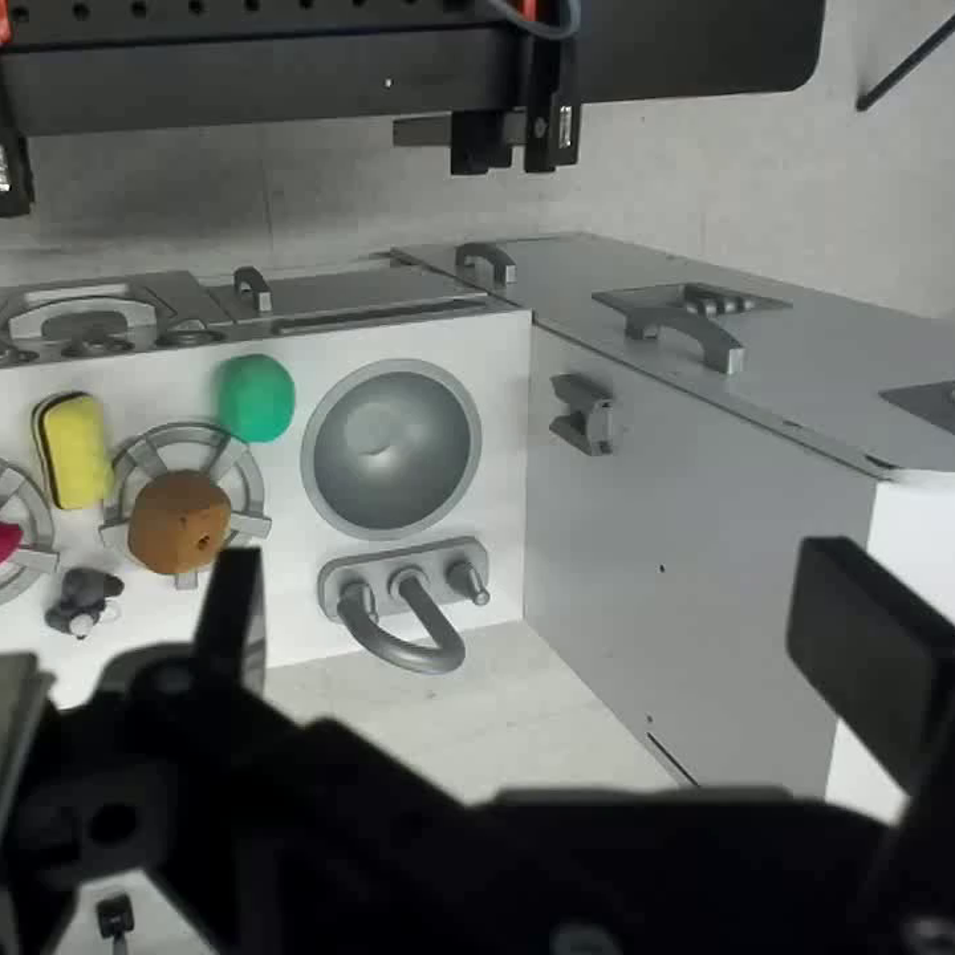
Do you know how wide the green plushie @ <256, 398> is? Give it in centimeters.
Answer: 6.4 cm
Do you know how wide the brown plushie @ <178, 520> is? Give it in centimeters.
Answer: 8.1 cm
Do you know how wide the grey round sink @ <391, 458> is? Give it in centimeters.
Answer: 16.1 cm
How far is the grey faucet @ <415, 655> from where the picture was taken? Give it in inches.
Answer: 31.5 in
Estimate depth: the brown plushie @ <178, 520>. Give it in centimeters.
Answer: 75.2 cm
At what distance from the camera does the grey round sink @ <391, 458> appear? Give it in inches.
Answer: 33.9 in
